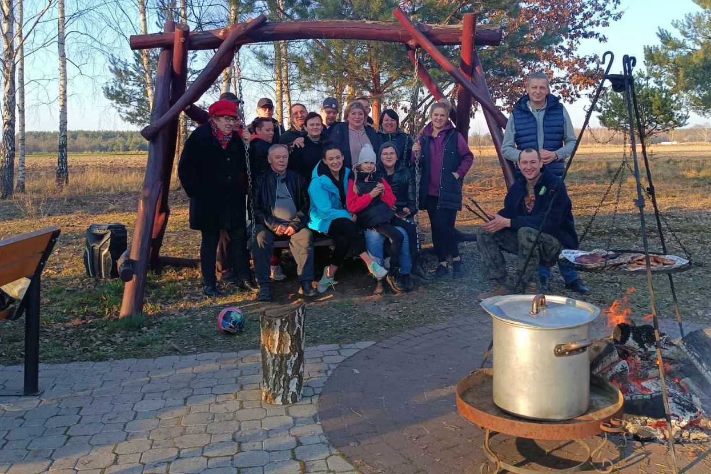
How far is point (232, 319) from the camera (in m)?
5.590
